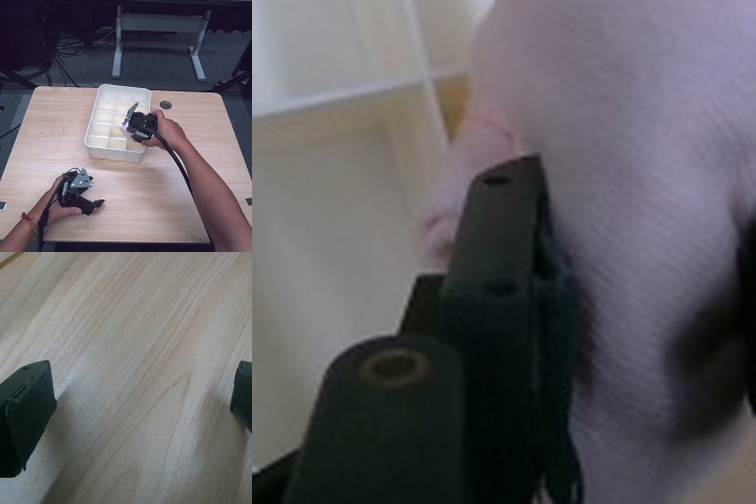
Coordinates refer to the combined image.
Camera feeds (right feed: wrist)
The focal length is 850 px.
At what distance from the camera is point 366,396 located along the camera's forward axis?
0.067 meters

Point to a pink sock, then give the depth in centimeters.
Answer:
[683, 91], 7.8 centimeters

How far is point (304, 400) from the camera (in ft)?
0.526

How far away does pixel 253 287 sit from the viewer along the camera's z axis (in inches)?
6.20

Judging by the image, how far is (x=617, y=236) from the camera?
83 millimetres

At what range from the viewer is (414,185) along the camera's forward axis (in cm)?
15.9

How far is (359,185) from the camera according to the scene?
0.161m

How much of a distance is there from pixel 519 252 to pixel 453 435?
0.82 inches

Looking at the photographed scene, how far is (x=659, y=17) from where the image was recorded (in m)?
0.078

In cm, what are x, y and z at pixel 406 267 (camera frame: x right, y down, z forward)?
(-1.8, 0.3, 16.4)

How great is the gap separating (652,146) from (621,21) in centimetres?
1.2

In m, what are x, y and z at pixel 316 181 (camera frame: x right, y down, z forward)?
(-0.034, -0.013, 0.159)

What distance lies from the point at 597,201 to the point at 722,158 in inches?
0.51

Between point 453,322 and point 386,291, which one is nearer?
point 453,322

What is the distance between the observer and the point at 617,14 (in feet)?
0.261

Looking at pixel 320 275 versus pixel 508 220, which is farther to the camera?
pixel 320 275

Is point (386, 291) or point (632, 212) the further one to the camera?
point (386, 291)
